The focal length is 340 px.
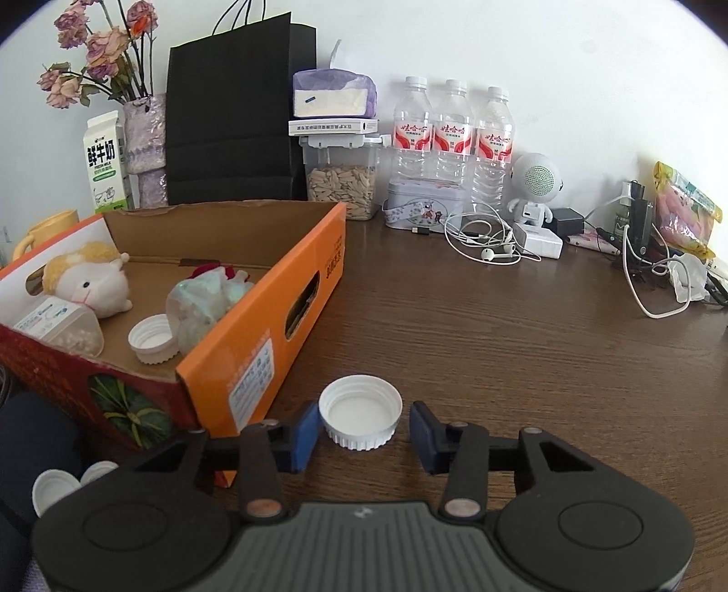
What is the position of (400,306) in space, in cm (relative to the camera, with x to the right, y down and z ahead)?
(2.9, -1.8, 27.6)

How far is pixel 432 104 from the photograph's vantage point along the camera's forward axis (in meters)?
0.430

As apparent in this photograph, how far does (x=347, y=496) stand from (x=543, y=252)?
389mm

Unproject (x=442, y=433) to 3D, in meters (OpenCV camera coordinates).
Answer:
(0.024, 0.033, 0.100)

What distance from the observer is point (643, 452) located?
5.78 inches

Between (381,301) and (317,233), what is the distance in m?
0.103

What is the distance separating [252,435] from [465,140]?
500 mm

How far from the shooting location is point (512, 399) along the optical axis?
192mm

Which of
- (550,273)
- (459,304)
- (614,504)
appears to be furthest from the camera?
(550,273)

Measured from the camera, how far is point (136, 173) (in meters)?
0.480

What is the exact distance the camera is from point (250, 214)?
11.51 inches

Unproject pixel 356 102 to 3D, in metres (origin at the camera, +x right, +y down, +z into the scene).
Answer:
(-0.011, -0.293, 0.368)

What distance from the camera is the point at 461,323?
0.258 metres

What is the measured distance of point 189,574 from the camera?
36 mm

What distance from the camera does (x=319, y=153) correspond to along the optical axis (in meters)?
0.421

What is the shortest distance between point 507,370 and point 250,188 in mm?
450

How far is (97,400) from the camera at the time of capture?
11.9 cm

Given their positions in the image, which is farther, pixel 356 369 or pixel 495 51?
pixel 495 51

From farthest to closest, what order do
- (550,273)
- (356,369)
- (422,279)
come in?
(550,273), (422,279), (356,369)

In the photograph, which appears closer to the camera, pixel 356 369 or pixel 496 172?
pixel 356 369

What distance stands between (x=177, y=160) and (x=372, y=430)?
571mm

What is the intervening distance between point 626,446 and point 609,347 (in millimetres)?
111

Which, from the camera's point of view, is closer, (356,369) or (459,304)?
(356,369)
